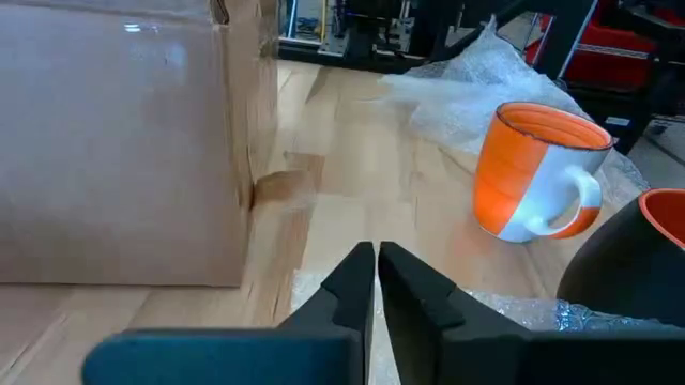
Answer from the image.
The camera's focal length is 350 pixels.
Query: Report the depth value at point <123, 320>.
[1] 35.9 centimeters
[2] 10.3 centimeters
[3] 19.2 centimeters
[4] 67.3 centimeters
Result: [3]
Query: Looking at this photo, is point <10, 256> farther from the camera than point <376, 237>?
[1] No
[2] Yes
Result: [1]
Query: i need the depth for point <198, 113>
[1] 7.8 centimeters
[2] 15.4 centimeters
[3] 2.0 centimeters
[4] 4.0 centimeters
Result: [2]
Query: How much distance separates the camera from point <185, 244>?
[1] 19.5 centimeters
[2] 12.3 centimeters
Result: [1]
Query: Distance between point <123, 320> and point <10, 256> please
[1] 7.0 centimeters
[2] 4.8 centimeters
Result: [1]
